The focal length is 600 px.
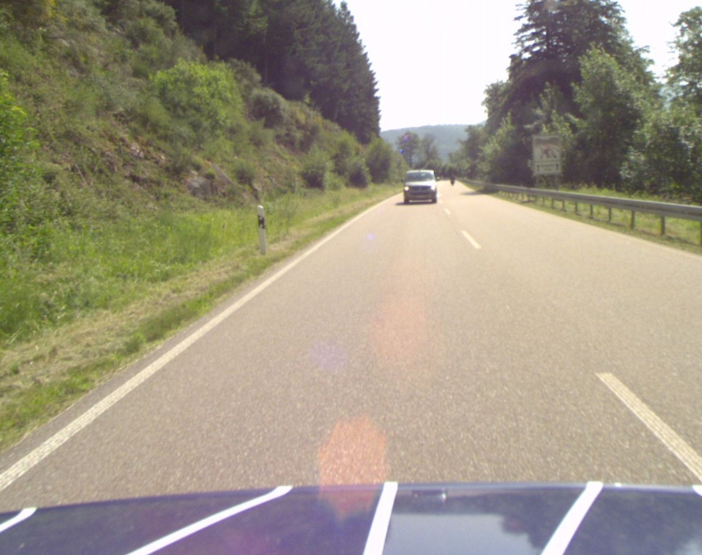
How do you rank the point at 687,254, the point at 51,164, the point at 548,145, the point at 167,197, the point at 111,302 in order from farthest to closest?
the point at 548,145
the point at 167,197
the point at 51,164
the point at 687,254
the point at 111,302

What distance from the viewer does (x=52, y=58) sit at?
22509 mm

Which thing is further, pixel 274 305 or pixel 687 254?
pixel 687 254

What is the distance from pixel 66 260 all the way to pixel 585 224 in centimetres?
1412

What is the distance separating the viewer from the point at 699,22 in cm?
5308

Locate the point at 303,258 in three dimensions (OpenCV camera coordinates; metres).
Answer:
(-0.94, -0.45, 12.96)

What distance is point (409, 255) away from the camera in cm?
1263

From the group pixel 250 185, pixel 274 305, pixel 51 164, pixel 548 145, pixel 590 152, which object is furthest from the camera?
pixel 590 152

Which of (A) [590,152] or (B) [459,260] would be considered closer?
(B) [459,260]

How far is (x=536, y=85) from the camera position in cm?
6396

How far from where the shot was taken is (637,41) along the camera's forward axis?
224 ft

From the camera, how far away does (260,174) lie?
95.6 ft

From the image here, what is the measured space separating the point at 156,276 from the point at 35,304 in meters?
3.58

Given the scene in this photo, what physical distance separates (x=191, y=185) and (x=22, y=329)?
16.0m

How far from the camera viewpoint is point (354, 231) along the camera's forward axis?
61.6ft

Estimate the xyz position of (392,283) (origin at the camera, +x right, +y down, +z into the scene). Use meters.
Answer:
(0.70, 0.07, 9.59)

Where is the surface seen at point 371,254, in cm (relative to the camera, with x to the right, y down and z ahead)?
(49, -51, 1299)

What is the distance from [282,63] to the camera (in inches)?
2971

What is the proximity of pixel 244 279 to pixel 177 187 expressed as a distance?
1311cm

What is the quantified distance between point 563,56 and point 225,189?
46.4 metres

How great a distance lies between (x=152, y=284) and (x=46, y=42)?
18.4 metres

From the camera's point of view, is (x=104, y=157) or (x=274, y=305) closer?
(x=274, y=305)

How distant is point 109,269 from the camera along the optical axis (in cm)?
1134
